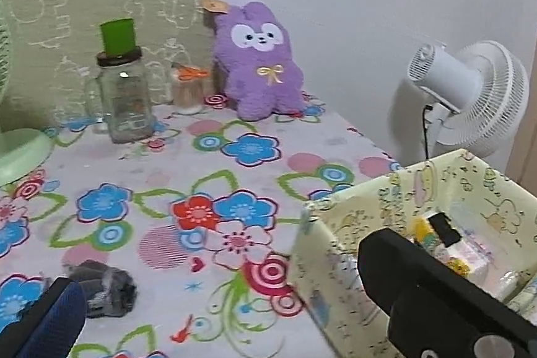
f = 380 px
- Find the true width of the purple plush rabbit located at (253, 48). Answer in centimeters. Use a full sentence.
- The width of the purple plush rabbit located at (253, 48) is 11.6 centimeters.
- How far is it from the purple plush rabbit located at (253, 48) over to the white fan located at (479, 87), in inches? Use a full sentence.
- The segment joining the purple plush rabbit located at (253, 48) and the white fan located at (479, 87) has a length of 19.6 inches.
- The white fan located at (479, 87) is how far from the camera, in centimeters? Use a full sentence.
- The white fan located at (479, 87) has a depth from the camera of 68.5 centimeters.
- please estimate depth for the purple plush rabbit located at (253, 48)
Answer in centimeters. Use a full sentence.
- The camera is separated from the purple plush rabbit located at (253, 48) by 60.1 centimeters.
